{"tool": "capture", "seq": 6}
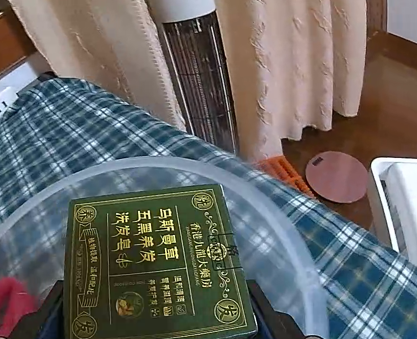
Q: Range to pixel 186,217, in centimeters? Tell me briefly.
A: 11.3 centimetres.
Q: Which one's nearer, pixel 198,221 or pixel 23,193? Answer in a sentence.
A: That would be pixel 198,221.
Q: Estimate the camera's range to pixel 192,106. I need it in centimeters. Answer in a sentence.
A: It's about 63.2 centimetres away.
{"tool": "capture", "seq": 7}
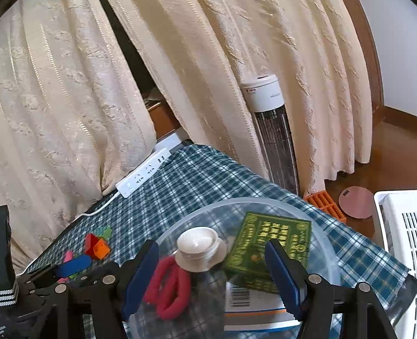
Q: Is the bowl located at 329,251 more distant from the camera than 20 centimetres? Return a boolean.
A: False
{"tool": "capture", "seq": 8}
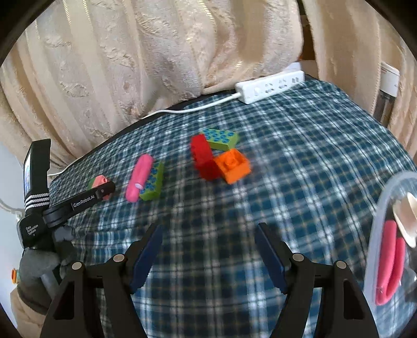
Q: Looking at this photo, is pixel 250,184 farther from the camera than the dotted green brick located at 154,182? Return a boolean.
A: False
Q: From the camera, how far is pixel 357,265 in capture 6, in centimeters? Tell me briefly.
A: Somewhere near 14.9 centimetres.
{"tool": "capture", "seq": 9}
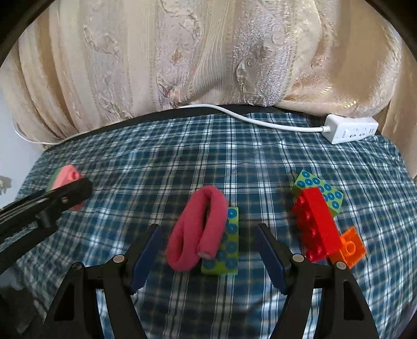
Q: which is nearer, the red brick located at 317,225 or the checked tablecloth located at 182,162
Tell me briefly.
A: the red brick
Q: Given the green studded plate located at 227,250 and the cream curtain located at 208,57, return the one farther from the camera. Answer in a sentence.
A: The cream curtain is further.
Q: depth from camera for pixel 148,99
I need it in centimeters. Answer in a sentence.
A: The camera is 30.0 centimetres from pixel 148,99.
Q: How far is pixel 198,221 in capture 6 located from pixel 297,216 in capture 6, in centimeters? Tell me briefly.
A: Looks like 9.2 centimetres.
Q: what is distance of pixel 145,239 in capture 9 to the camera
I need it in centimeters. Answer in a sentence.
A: I'd say 8.6 centimetres.
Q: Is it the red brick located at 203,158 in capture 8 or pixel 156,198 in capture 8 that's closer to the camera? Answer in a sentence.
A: It looks like the red brick located at 203,158 in capture 8 is nearer.
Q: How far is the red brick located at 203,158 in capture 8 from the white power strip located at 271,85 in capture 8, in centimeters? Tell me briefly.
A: Roughly 24.9 centimetres in a straight line.
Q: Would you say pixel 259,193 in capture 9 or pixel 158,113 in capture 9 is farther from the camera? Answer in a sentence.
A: I'd go with pixel 158,113 in capture 9.
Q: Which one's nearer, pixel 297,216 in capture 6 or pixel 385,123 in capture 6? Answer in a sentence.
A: I'd say pixel 297,216 in capture 6.
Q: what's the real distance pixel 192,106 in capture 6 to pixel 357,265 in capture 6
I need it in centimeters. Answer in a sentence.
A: It comes to 53.1 centimetres.
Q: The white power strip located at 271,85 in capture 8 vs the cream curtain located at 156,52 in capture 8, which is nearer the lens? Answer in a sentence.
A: Pretty sure it's the cream curtain.
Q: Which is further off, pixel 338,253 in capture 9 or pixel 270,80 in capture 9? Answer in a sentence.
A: I'd go with pixel 270,80 in capture 9.
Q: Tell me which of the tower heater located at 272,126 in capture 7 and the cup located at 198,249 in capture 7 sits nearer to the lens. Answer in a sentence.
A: I'd say the cup.
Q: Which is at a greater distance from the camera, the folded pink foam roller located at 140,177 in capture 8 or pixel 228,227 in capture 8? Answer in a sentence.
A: It would be the folded pink foam roller located at 140,177 in capture 8.
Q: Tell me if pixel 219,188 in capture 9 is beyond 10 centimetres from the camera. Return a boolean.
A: True
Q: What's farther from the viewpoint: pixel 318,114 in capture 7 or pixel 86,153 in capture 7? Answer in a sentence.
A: Pixel 318,114 in capture 7 is the farther one.
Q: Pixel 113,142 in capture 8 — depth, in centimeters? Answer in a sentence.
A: Pixel 113,142 in capture 8 sits about 42.0 centimetres away.
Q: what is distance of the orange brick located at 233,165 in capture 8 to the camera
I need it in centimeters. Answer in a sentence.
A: The orange brick located at 233,165 in capture 8 sits about 18.2 centimetres away.
